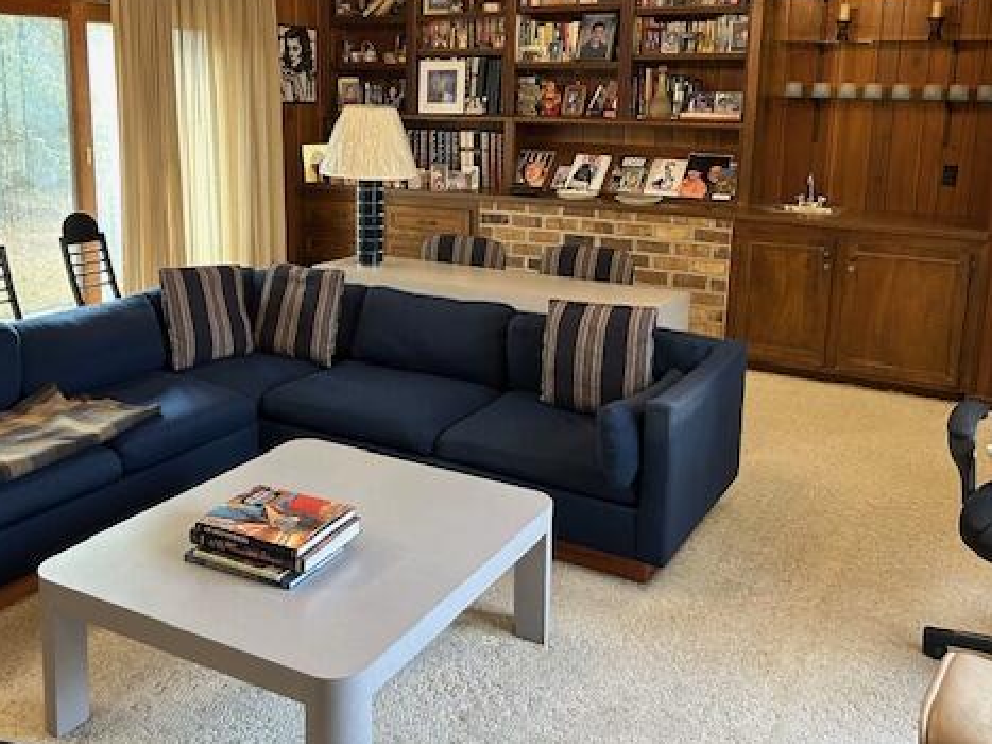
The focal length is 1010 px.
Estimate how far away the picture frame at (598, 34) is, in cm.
582.0
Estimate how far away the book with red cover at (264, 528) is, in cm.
240.8
